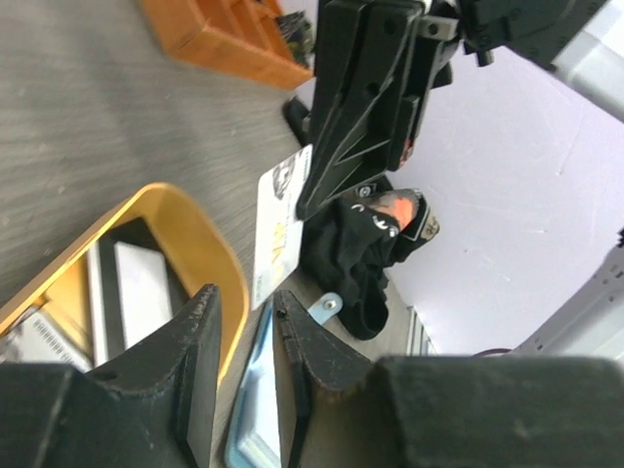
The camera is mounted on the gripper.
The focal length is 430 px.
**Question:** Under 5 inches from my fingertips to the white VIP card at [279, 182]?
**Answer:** yes

